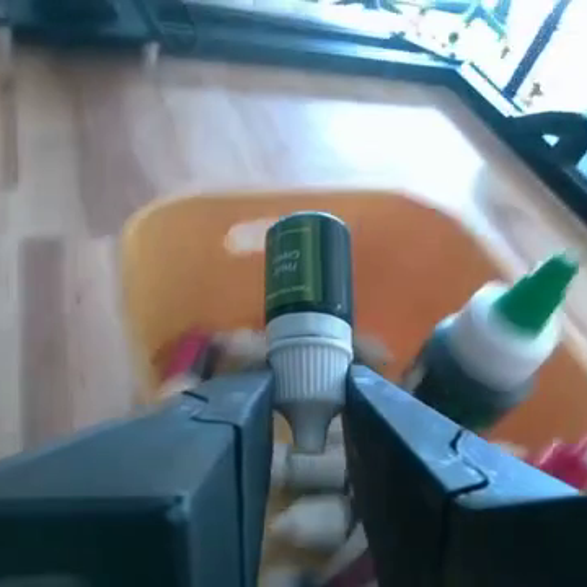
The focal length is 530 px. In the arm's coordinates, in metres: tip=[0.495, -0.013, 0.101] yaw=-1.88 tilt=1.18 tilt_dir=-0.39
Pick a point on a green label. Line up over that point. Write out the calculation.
Green label: pixel (308, 278)
Spot straight below the gripper: (315, 383)
Offset right in the image: about -0.005 m
Offset up in the image: about 0.015 m
Image right, in the arm's axes = (cos(yaw), sin(yaw)) = (cos(-1.88), sin(-1.88)) = (-0.304, -0.953)
Image up, in the arm's axes = (-sin(yaw), cos(yaw)) = (0.953, -0.304)
Move = offset right * image right + offset up * image up = -0.005 * (-0.304, -0.953) + 0.015 * (0.953, -0.304) = (0.016, 0.000) m
Target = tip + move = (0.495, -0.013) + (0.016, 0.000) = (0.511, -0.013) m
Distance to move = sqrt(0.016^2 + 0.000^2) = 0.016 m
Already lined up (within 0.02 m)? 0.016 < 0.02, so yes
